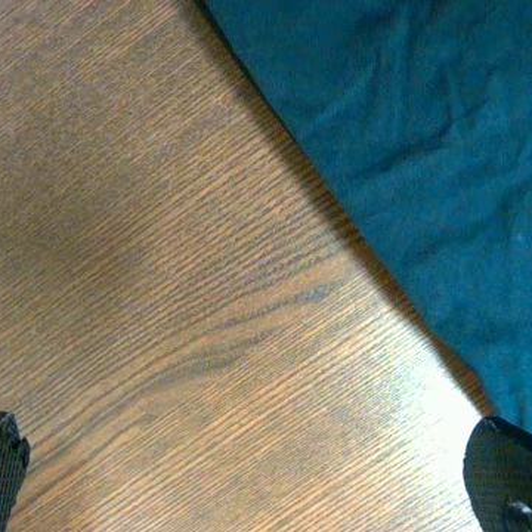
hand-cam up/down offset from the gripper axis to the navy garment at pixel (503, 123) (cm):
up: 4.4
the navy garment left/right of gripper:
right
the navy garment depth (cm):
18.5
